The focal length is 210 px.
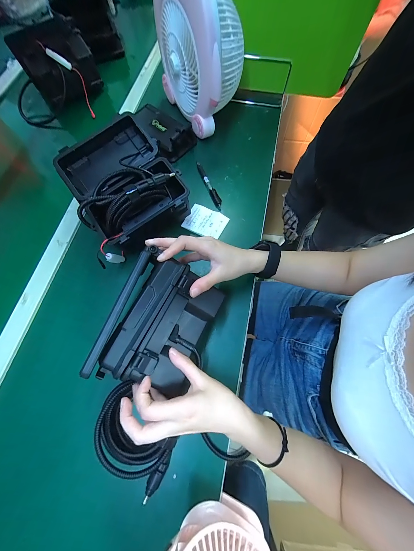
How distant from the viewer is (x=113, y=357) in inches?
10.27

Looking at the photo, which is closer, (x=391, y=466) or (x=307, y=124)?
(x=391, y=466)

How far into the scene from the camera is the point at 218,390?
0.268 metres

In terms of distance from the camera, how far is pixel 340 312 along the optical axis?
44.1cm

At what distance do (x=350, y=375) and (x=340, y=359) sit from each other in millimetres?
26

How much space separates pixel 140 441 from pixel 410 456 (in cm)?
25.5

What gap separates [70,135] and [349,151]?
0.787 meters

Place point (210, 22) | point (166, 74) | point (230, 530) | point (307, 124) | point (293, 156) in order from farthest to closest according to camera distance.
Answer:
point (293, 156), point (307, 124), point (166, 74), point (210, 22), point (230, 530)

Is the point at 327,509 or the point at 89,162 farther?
the point at 89,162

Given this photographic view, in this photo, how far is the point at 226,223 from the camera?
45.8cm

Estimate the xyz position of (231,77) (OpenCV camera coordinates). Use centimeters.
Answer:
(5.1, -41.9, 44.8)

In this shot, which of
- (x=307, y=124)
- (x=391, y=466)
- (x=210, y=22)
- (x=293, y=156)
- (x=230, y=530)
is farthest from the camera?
(x=293, y=156)

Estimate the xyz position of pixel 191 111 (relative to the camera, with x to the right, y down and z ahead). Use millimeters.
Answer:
(-38, -407, 527)

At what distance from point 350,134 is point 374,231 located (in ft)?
0.637

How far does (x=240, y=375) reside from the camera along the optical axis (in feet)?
1.206

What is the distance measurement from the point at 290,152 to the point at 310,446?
50.09 inches

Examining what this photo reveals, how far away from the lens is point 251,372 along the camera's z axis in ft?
1.676

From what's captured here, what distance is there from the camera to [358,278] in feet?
1.164

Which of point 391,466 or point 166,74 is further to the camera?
point 166,74

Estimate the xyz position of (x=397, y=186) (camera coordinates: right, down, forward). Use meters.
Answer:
(0.328, -0.153, 0.365)

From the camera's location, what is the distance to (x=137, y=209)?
360mm

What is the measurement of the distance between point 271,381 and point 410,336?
32.7 cm

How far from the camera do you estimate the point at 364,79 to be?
0.360 meters
